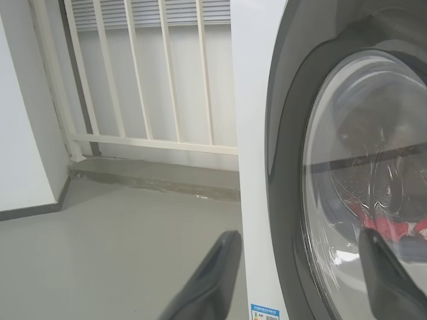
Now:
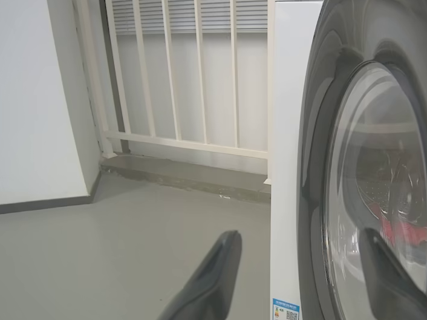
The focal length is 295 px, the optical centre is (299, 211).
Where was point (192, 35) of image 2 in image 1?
[157, 29]
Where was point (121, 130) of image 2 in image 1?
[89, 132]
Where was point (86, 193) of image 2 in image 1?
[54, 200]
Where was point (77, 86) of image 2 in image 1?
[38, 87]
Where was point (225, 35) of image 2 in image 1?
[192, 28]
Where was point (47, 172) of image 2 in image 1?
[10, 181]
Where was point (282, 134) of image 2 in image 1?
[248, 130]
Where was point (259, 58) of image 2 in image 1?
[230, 51]
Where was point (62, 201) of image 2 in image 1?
[29, 210]
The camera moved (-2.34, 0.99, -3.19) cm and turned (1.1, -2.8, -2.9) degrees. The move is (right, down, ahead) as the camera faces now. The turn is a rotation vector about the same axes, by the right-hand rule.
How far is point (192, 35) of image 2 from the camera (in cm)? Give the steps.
Match in image 1: (157, 29)
Lens distortion: too large to triangulate
Depth by eye ~ 138.0 cm
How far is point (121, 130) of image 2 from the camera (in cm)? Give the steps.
Match in image 1: (89, 132)
Lens distortion: too large to triangulate
Depth by eye ~ 168.6 cm
